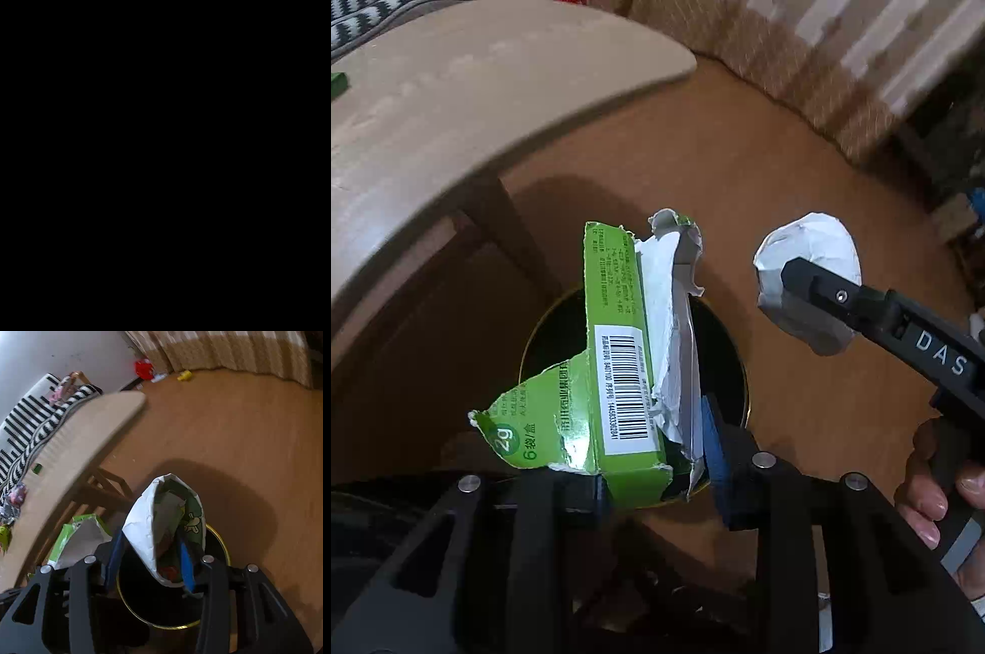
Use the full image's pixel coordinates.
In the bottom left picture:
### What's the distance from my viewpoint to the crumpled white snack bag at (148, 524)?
9.5 centimeters

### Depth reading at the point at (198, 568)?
7.3 centimeters

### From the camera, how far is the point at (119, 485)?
81.4 centimeters

